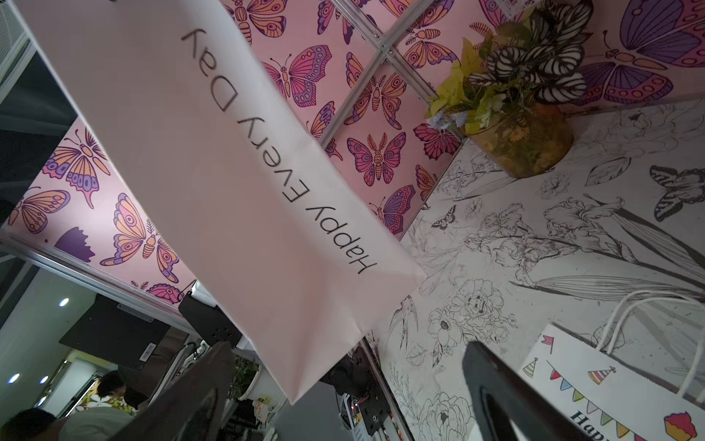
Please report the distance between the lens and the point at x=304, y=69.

75.0 cm

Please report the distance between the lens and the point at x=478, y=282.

52.5 cm

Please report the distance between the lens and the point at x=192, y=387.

7.3 cm

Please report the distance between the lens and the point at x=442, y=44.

65.1 cm

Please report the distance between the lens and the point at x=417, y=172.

90.3 cm

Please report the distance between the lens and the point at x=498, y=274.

49.8 cm

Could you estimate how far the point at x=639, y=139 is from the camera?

42.1 cm

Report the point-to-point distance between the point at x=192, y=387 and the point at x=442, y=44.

80.1 cm

